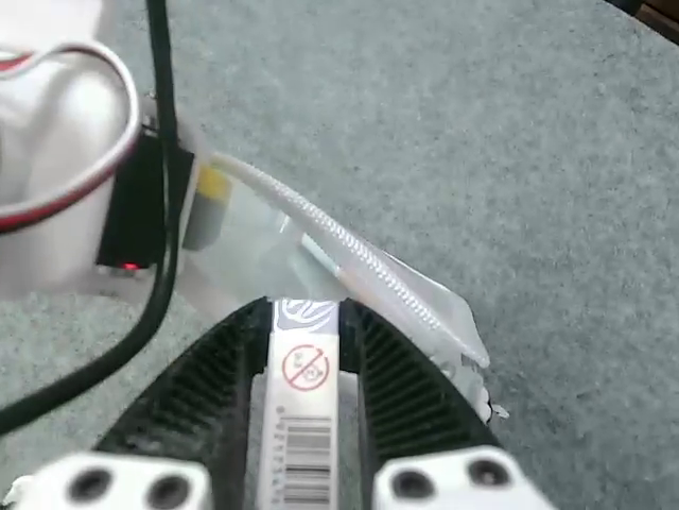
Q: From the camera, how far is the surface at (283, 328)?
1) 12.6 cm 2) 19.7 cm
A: 1
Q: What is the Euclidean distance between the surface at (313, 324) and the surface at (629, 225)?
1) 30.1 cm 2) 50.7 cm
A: 1
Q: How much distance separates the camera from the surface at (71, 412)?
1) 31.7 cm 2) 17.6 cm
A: 1
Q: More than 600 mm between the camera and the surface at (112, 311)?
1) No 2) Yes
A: 1
